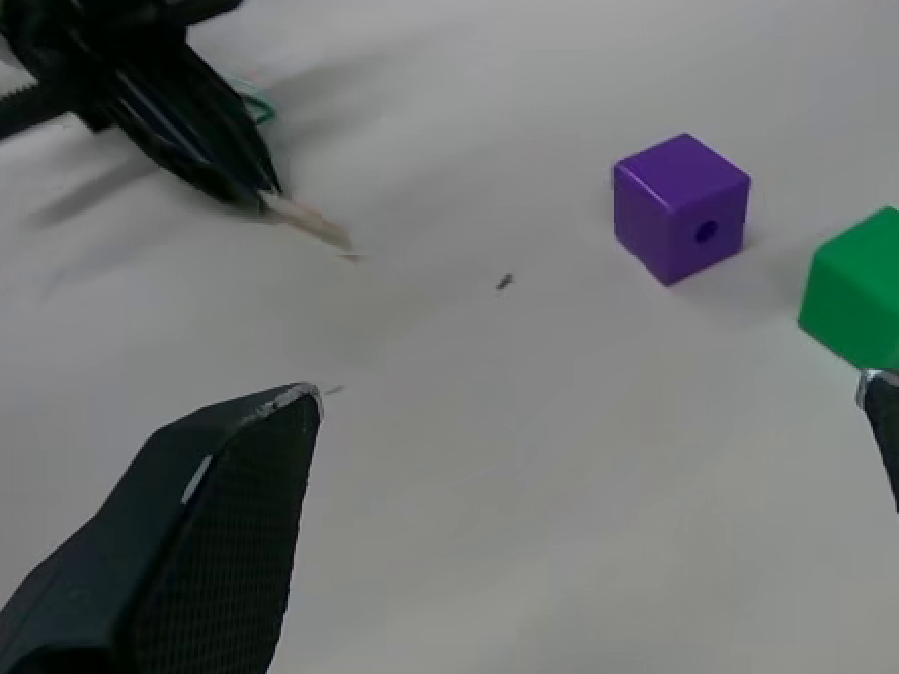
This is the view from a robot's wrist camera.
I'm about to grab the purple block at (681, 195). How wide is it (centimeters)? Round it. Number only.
4
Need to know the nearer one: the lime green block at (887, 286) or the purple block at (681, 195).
lime green block
